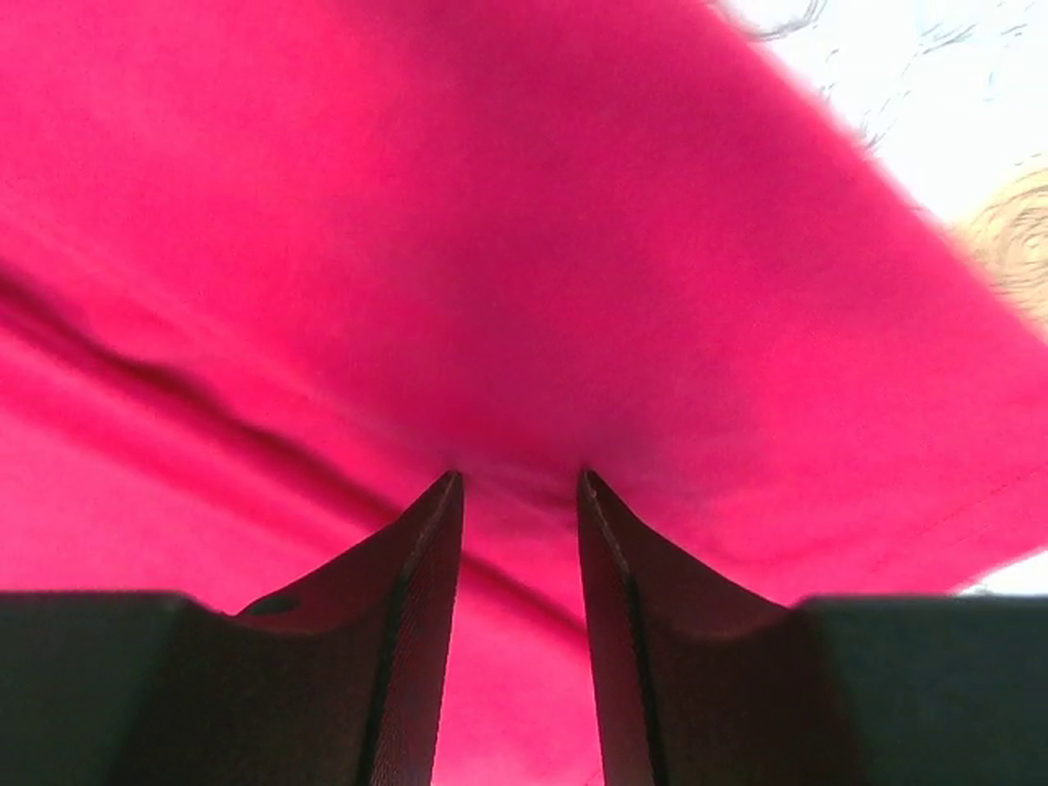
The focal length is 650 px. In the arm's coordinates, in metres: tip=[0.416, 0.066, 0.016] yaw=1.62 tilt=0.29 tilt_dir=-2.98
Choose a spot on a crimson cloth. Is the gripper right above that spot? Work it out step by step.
Crimson cloth: at (336, 252)
Going straight down, the gripper lands at: (518, 480)
Gap right in the picture ≈ -0.033 m
Gap up in the picture ≈ 0.055 m
Picture right, in the arm's axes = (cos(yaw), sin(yaw)) = (cos(1.62), sin(1.62)) = (-0.049, 0.999)
Picture up, in the arm's axes = (-sin(yaw), cos(yaw)) = (-0.999, -0.049)
Move = gap right · picture right + gap up · picture up = -0.033 · (-0.049, 0.999) + 0.055 · (-0.999, -0.049) = (-0.053, -0.036) m
Target = tip + move = (0.416, 0.066) + (-0.053, -0.036) = (0.363, 0.030) m
Length of the move = √((-0.053)² + (-0.036)²) = 0.064 m
Lined up (within 0.02 m)? 0.064 ≥ 0.02, so no
